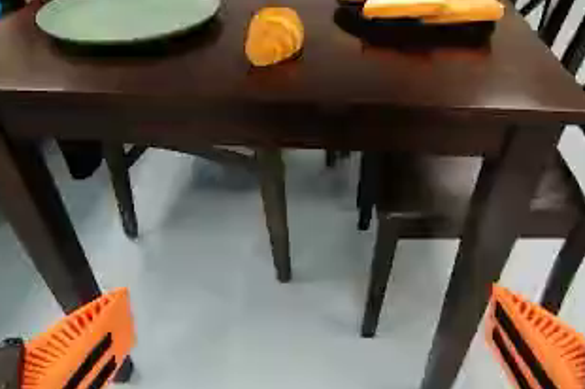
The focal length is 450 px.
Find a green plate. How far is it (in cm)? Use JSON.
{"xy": [134, 12], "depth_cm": 67.9}
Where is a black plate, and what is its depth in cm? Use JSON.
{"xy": [384, 31], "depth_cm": 63.7}
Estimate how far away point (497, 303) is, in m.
0.170
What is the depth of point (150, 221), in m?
1.348
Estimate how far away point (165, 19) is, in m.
0.651
